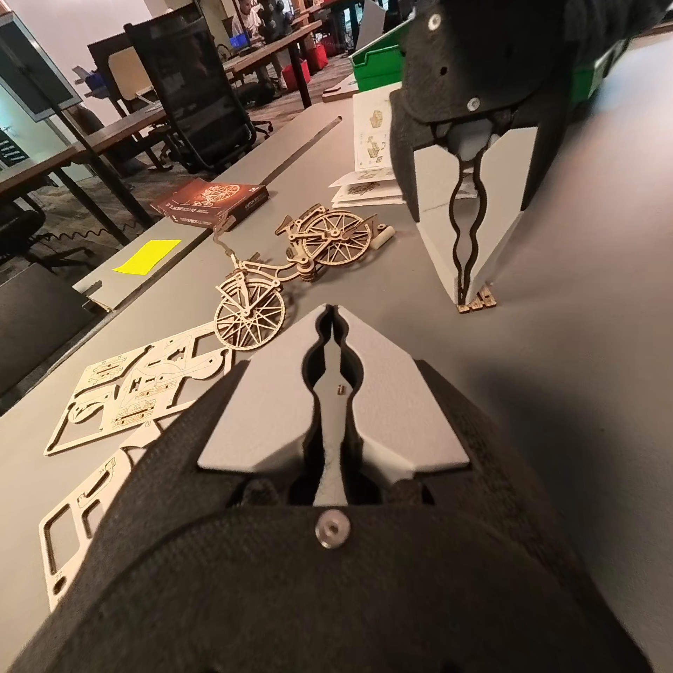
[request] Tell me if the brown kit box located at (215, 202) is beyond 23 cm from the camera. (yes/no)
[reply] Yes
[request] How far is the punched-out part sheets located at (145, 382) from me, looking through this camera, in cm? A rough figure will do. Digits only.
[reply] 25
[request] The spot at (150, 645) is how far from the camera, in cm? A rough figure will do. Digits only.
[reply] 4
[request] what is distance between the punched-out part sheets located at (145, 382) and the spot at (95, 514)
I need it in cm. A rough figure will do. Digits only.
[reply] 10
[request] Need the closer of the spot at (596, 141) and the spot at (95, 514) to the camera.
[reply] spot at (95, 514)
